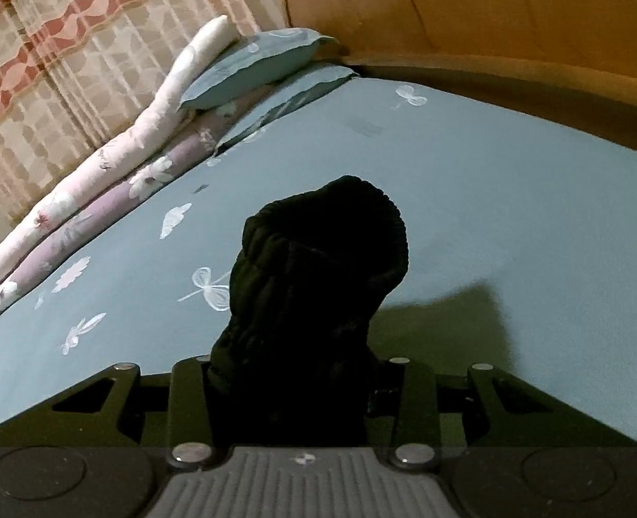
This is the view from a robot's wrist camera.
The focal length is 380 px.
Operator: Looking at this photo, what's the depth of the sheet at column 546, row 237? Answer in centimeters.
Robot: 22.9cm.
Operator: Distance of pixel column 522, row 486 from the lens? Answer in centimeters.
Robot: 4.4cm.
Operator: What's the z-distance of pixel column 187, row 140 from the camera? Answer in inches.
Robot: 37.5in.
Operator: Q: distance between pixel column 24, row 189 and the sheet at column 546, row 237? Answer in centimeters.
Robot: 293.1cm.
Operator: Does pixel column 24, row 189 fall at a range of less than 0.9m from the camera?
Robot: Nope.
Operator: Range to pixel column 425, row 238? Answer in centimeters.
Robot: 29.4cm.
